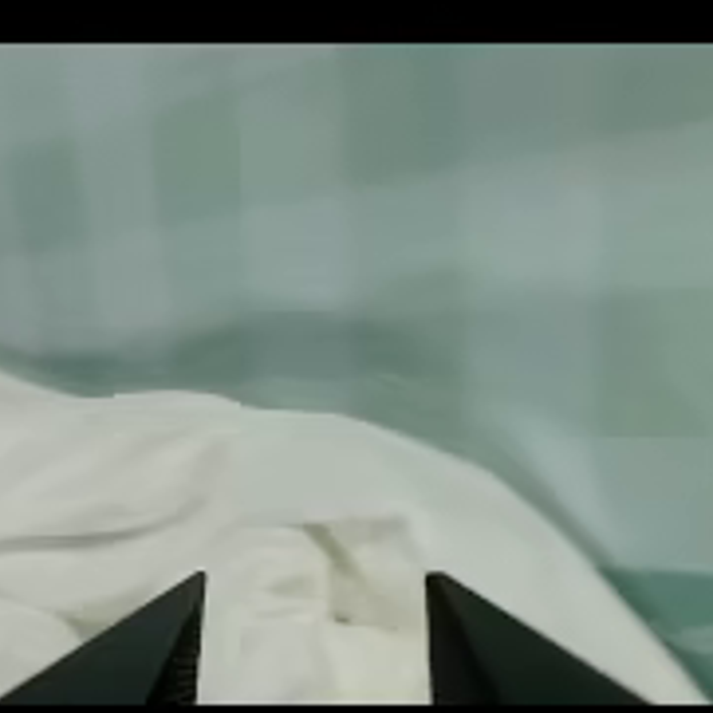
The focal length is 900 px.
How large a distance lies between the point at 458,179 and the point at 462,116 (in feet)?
0.056

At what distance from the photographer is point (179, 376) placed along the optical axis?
1.120ft

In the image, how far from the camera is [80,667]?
0.136m

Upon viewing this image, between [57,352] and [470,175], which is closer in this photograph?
[470,175]

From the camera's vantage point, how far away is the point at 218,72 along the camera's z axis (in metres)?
0.302

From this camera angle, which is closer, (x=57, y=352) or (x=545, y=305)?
(x=545, y=305)

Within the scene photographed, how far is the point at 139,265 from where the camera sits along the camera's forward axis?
34.1 cm

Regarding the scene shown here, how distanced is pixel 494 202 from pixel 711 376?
0.075m

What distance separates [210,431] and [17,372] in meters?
0.114

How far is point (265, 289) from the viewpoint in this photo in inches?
12.23

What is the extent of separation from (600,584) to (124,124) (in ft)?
0.743

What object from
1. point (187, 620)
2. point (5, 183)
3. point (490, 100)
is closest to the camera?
point (187, 620)

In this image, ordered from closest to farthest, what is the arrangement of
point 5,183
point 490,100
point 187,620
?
point 187,620
point 490,100
point 5,183

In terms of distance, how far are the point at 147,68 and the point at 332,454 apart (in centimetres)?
14.8

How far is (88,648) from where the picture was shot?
0.145 meters

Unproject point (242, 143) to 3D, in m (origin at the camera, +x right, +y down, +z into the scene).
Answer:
(-0.038, -0.070, 0.304)

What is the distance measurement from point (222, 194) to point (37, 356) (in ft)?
0.425

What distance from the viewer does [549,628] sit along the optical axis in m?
0.273

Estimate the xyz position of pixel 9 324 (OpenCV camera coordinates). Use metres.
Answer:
(-0.152, -0.014, 0.390)

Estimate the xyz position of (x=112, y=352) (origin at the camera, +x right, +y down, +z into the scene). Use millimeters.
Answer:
(-98, -2, 358)

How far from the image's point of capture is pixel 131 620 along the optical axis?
159 mm

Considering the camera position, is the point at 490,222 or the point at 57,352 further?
the point at 57,352

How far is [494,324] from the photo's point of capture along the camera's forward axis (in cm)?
27.0
